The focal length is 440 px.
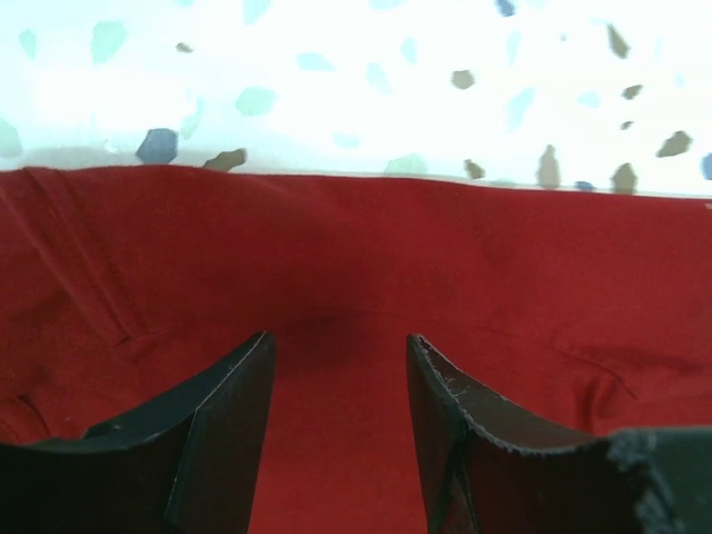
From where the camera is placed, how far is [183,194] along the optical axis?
0.14m

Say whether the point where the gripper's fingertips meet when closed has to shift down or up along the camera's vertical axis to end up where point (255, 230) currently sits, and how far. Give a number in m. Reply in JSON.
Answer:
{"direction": "up", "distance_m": 0.038}

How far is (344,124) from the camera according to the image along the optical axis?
0.535 ft

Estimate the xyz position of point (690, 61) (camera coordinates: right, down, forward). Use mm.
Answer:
(144, -92, 189)

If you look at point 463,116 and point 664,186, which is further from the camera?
point 664,186

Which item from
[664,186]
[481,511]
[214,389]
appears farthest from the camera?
[664,186]

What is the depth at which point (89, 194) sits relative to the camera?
0.414ft

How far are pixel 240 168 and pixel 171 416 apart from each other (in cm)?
10.3

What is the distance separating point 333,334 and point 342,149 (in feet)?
0.23

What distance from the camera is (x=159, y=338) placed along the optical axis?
152 millimetres

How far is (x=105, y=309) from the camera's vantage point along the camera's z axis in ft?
0.46

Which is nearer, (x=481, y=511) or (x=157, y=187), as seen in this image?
(x=481, y=511)

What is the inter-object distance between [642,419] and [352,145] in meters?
0.22

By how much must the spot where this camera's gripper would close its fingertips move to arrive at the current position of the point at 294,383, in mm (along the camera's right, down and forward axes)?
(-19, 21, 25)

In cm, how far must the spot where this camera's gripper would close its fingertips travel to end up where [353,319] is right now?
2.3

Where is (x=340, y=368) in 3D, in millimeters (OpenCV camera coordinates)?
(-9, 40, 176)

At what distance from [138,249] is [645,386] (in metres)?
0.25

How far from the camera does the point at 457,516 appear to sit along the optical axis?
0.07 metres

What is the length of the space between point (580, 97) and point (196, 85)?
15.4 cm

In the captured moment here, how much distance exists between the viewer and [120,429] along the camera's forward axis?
2.77 inches

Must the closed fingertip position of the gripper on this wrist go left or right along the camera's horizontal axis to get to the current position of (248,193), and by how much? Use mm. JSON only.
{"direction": "left", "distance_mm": 30}

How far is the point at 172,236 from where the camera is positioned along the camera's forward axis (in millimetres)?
137

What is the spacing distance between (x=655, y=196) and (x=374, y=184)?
0.14m

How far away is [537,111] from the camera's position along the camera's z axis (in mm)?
179

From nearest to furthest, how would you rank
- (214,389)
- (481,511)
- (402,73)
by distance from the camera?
(481,511), (214,389), (402,73)

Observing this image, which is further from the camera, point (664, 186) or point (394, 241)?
point (664, 186)

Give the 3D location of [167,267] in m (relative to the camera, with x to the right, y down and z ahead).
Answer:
(-0.063, -0.001, 0.139)
